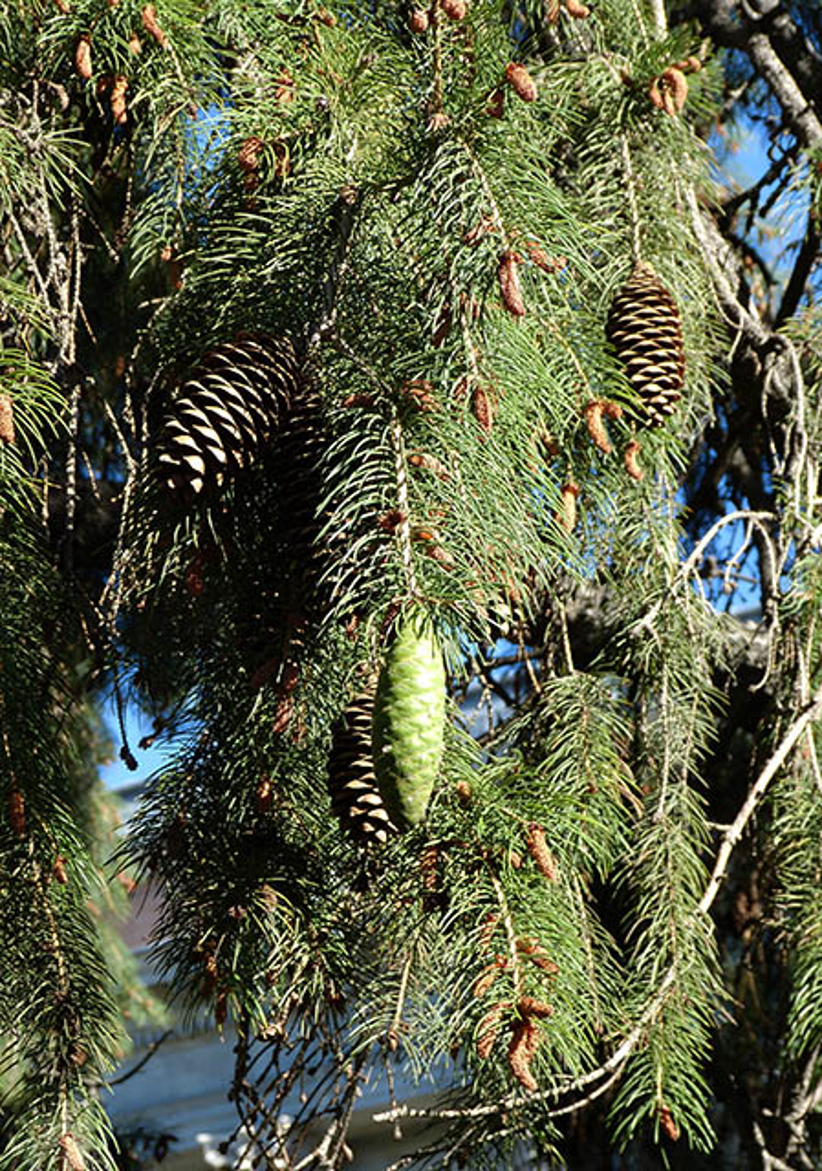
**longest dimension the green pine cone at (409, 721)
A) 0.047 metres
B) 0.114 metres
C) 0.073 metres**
B

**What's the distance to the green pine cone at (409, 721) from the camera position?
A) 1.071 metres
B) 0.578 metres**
A

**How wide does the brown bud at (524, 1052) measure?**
0.015 metres.

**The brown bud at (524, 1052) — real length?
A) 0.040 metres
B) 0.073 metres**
A

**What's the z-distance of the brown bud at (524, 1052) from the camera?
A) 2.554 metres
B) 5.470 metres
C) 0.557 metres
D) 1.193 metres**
D

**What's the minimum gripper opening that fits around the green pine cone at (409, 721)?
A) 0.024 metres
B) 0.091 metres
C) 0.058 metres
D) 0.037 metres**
D

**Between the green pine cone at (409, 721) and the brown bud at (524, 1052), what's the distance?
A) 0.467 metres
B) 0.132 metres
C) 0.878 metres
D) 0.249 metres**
D

